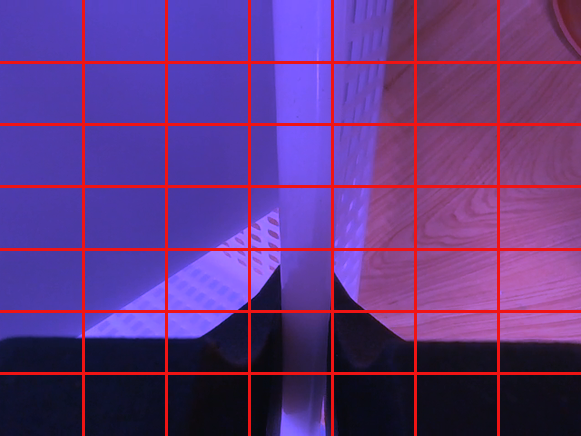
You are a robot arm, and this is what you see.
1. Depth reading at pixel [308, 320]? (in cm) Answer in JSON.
{"estimate_cm": 9.7}
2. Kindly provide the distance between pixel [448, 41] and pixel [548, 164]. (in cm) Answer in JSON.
{"estimate_cm": 7.5}
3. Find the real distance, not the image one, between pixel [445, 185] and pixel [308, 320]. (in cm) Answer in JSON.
{"estimate_cm": 14.9}
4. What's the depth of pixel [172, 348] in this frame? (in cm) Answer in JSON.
{"estimate_cm": 3.5}
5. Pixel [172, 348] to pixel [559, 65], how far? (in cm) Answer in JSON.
{"estimate_cm": 19.1}
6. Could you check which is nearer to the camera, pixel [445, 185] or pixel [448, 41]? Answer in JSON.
{"estimate": "pixel [448, 41]"}
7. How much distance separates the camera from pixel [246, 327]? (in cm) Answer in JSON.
{"estimate_cm": 8.6}
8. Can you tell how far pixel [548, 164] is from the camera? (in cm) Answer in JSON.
{"estimate_cm": 17.5}
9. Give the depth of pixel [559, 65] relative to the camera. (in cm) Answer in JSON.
{"estimate_cm": 15.9}
